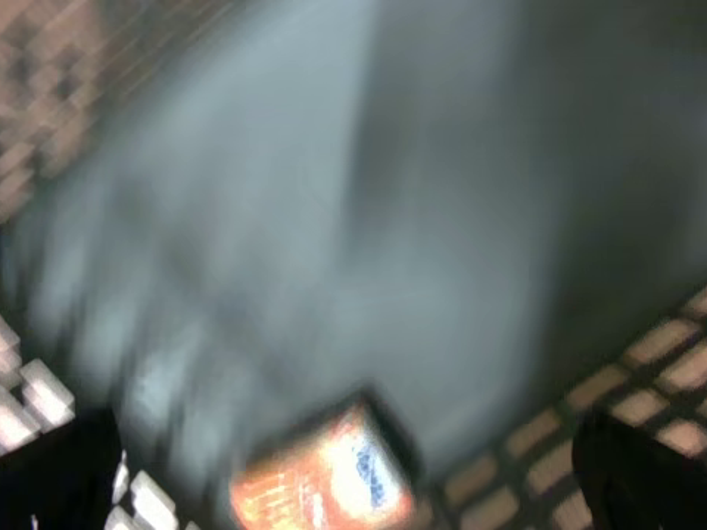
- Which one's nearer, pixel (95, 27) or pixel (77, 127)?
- pixel (95, 27)
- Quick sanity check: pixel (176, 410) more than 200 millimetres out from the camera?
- yep
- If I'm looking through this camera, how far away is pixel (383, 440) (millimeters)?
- 234 millimetres
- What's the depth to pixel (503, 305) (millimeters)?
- 235 millimetres
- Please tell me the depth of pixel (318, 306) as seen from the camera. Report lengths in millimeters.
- 234 millimetres
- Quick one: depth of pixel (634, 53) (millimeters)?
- 217 millimetres
